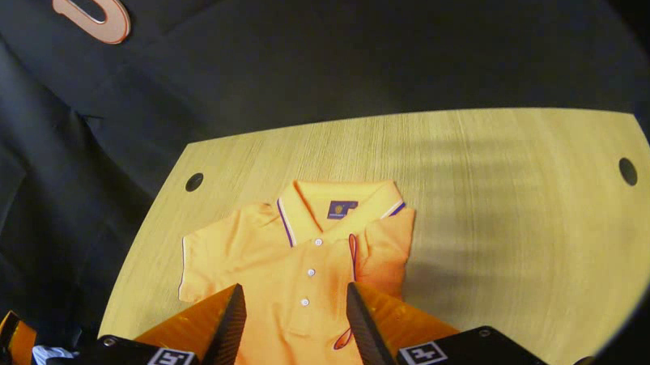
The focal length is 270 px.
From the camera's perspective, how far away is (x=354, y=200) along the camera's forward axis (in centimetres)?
31.7

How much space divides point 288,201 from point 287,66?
23.1 cm

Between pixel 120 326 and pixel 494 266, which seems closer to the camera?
pixel 494 266

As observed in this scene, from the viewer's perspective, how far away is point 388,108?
1.324 feet

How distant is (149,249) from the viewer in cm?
42.6

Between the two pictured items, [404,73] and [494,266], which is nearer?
[494,266]

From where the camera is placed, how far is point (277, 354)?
0.725 ft

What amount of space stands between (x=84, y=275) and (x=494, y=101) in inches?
47.64

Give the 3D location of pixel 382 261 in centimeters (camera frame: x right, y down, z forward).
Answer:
(6.0, 9.0, 24.9)

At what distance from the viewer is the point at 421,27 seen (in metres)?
0.246

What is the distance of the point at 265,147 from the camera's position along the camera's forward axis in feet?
1.580

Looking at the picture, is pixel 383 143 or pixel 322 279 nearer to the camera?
pixel 322 279

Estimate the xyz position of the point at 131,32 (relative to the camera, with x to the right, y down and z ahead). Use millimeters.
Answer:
(-336, -315, 297)

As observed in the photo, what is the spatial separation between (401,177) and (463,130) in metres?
0.127

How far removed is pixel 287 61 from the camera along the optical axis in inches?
13.82

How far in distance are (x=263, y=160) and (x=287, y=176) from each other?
8.0 centimetres

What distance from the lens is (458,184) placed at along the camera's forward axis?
0.942ft

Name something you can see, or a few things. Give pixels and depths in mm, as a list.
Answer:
- orange polo shirt (293, 269): 285 mm
- wooden tabletop (496, 205): 250 mm
